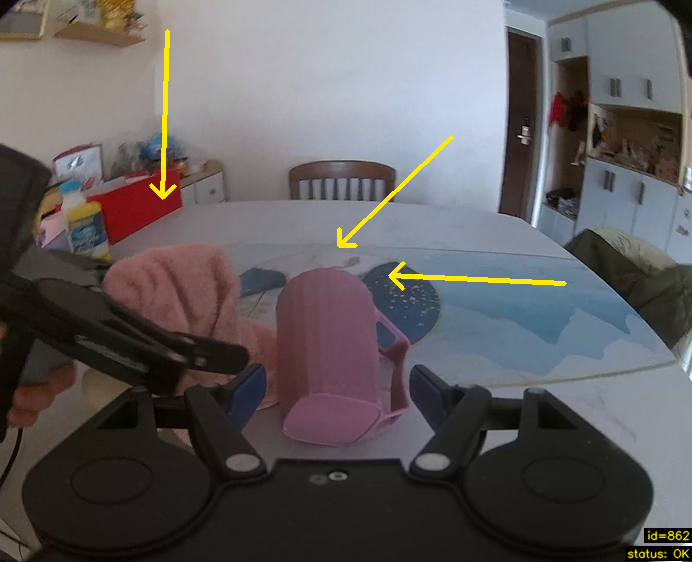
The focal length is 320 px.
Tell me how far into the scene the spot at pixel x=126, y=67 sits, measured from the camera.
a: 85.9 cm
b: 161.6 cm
a: 85.9 cm
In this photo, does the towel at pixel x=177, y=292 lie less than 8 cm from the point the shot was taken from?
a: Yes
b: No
b: No
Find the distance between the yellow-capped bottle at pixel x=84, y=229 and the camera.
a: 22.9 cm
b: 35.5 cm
b: 35.5 cm
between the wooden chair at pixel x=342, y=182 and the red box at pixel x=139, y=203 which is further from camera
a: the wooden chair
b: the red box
a: the wooden chair
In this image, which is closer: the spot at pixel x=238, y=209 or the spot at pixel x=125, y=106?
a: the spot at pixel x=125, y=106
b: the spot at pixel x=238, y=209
b: the spot at pixel x=238, y=209
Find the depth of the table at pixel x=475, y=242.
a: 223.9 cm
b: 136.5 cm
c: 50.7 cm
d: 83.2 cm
c: 50.7 cm
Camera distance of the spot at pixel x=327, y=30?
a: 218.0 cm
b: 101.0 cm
b: 101.0 cm
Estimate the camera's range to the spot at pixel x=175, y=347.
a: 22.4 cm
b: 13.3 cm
b: 13.3 cm
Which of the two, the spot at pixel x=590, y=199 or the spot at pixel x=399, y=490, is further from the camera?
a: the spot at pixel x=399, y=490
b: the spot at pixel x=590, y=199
b: the spot at pixel x=590, y=199
